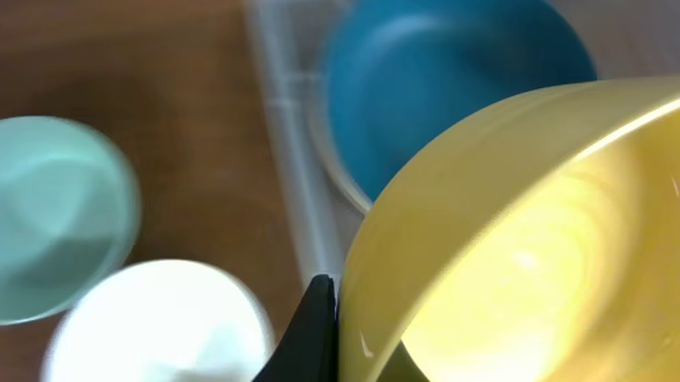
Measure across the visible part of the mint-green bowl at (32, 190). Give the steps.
Physical span ~ 12.1 cm
Edge pixels: (30, 117), (30, 319)
Span in pixels = 319 - 117 = 202 px
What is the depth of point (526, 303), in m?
0.119
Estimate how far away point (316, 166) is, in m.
0.339
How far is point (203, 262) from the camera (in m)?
0.306
